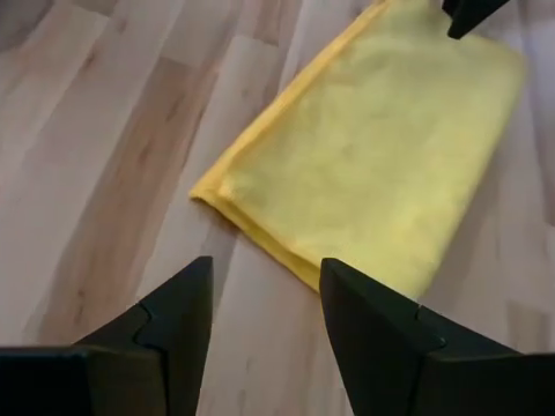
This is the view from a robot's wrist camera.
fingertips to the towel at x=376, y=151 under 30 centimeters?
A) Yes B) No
A)
